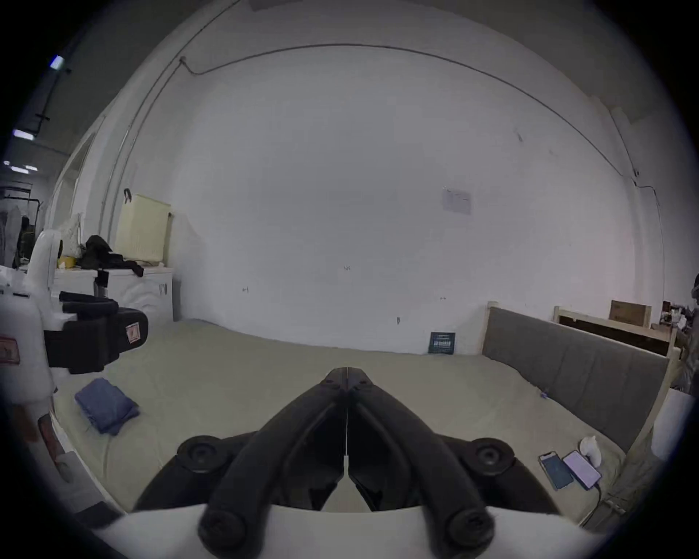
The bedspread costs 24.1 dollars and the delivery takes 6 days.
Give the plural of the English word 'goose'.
Geese

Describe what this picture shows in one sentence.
A wide-angle view past a black gripper shows a bed with a greenish-beige cover against a white wall, with a folded dark blue cloth on the left and a grey headboard on the right.

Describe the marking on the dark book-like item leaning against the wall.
It has light-coloured lettering on its dark front.

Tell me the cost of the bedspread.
The bedspread costs 24.1 dollars.

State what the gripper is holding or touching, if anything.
The gripper's jaws are closed and it isn't visibly holding anything.

Along the optical axis, what's the offset from the olive bed near (234, 373) to the surface at (265, 160)?
roughly 0.528m

